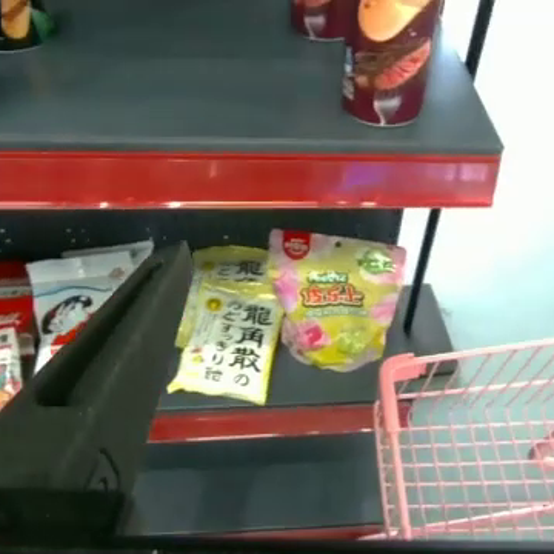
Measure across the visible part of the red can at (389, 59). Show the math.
Physical size ≈ 6.1 cm
Edge pixels: (347, 52), (429, 66)
Size in pixels = √((429 − 347)² + (66 − 52)²) = 83 px
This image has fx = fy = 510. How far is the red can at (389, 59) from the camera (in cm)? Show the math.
Distance = focal length × physical size / size in pixels = 510 × 6.1 / 83 = 37.5 cm
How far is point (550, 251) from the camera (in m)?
1.74
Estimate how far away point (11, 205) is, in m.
0.37
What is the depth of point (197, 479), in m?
1.00
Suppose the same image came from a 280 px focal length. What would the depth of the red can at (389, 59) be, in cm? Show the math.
Distance = focal length × physical size / size in pixels = 280 × 6.1 / 83 = 20.6 cm
